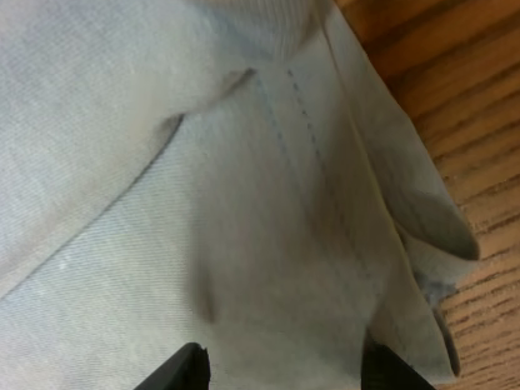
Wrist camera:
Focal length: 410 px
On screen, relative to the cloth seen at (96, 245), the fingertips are lower.
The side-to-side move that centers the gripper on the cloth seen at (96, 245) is 0.050 m to the left.
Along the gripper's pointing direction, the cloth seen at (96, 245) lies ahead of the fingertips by 0.023 m.
